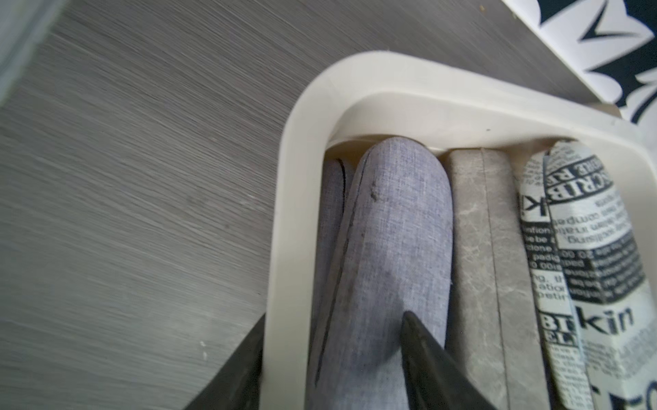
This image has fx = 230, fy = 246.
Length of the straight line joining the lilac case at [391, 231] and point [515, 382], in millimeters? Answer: Best guess: 88 mm.
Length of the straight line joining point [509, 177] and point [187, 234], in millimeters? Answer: Best guess: 253 mm.
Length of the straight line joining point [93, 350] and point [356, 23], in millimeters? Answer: Best guess: 388 mm.
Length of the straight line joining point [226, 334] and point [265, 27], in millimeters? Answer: Best guess: 288 mm.
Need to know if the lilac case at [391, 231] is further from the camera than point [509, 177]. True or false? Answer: false
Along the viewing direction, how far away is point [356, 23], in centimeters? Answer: Close to 26.6 cm.
